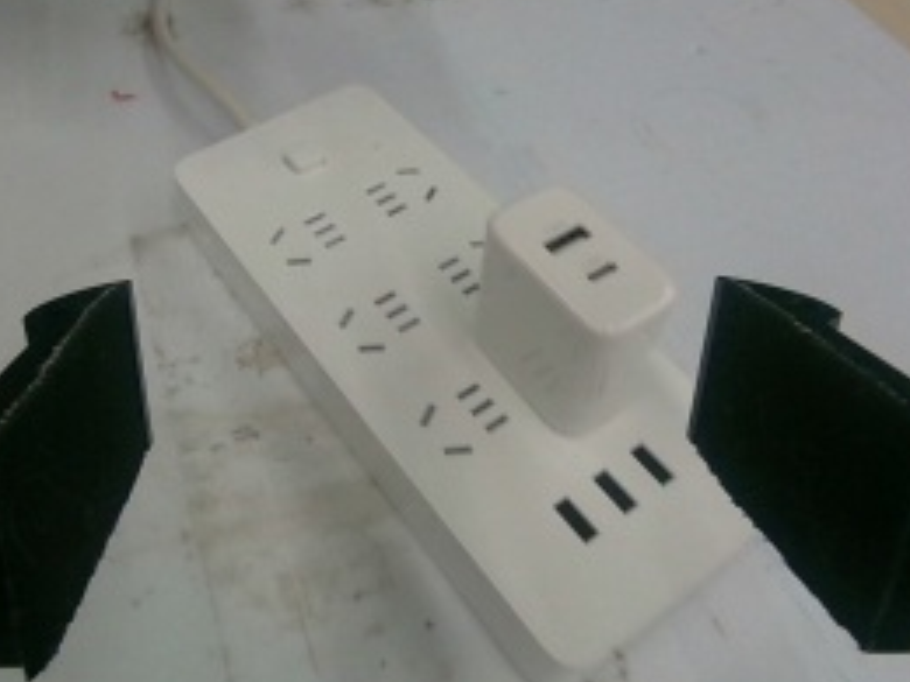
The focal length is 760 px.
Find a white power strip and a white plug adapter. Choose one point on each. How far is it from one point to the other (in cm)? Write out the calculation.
White power strip: pixel (575, 526), depth: about 19.7 cm
White plug adapter: pixel (579, 292), depth: about 17.9 cm
Offset in the image plane: about 5.9 cm
Depth offset = 19.7 - 17.9 = 1.8 cm
Straight-line distance = sqrt(offset in the image plane^2 + depth offset^2) = sqrt(5.9^2 + 1.8^2) = 6.2 cm
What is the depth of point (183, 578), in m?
0.22
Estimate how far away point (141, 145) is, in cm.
32.7
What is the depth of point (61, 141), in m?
0.33
